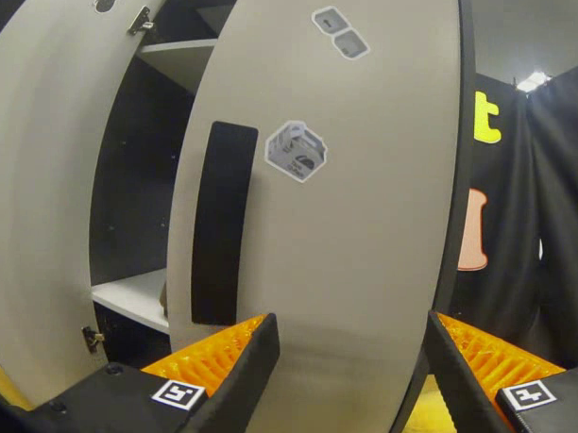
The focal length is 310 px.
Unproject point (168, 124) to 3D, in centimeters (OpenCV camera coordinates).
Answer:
(-26.6, -21.2, 58.3)

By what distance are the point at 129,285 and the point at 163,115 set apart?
14.88 inches

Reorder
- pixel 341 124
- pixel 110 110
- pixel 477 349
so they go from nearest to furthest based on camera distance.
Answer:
pixel 477 349 < pixel 341 124 < pixel 110 110

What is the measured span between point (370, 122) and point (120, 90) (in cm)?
42.3

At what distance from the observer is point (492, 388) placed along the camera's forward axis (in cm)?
6.6

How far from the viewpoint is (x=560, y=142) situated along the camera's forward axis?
2.479 feet

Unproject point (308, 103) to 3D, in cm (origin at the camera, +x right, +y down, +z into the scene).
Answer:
(1.4, -11.2, 24.8)

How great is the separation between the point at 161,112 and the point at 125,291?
38.9 centimetres

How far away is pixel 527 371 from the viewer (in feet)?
0.220

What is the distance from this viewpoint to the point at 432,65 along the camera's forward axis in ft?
0.838

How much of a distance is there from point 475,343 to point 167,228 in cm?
66.9

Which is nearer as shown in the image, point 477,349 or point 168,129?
point 477,349

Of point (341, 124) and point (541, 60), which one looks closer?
point (341, 124)

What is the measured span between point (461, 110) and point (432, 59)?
0.239ft

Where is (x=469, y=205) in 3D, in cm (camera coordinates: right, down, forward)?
(62.2, -3.6, 91.1)

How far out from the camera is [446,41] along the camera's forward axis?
0.255 meters

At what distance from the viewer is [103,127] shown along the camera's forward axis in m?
0.404

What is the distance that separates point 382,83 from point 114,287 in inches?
21.03

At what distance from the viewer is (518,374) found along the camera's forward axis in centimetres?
6.8

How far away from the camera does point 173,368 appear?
0.316 feet

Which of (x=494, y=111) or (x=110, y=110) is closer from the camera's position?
(x=110, y=110)

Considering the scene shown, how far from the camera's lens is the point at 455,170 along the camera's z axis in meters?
0.263

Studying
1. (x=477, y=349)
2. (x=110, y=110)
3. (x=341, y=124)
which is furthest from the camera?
(x=110, y=110)
